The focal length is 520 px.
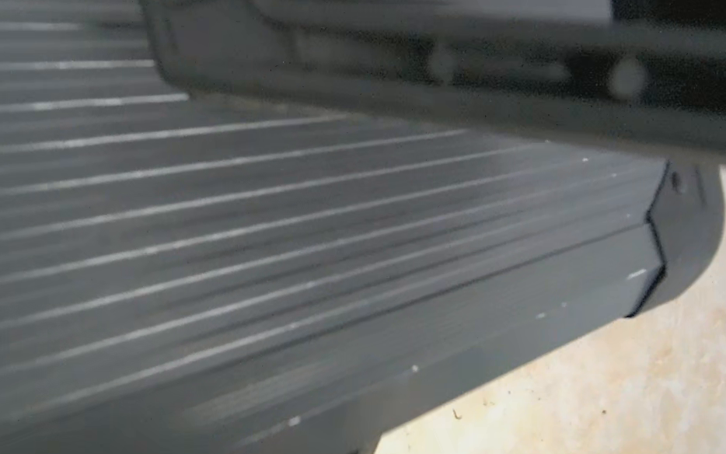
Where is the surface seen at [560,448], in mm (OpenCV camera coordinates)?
(93, 101, 282)

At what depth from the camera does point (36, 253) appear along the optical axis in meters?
0.060

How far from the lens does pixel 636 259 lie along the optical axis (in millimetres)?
142

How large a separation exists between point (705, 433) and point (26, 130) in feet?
1.402

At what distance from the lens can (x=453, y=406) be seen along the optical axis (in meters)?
0.237

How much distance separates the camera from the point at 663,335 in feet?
1.176

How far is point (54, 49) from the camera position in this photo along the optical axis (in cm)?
6.3

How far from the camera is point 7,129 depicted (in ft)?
0.195

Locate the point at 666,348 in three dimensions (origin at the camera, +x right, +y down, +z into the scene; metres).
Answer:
(0.179, 0.068, 0.360)

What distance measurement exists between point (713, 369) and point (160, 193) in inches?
16.59

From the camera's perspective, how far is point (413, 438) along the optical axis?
0.219 metres

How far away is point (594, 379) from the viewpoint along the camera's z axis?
0.308 meters

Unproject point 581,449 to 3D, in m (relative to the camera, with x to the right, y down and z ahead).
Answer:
(0.106, 0.105, 0.293)

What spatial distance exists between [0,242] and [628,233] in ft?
0.446

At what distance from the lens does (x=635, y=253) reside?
14.2cm
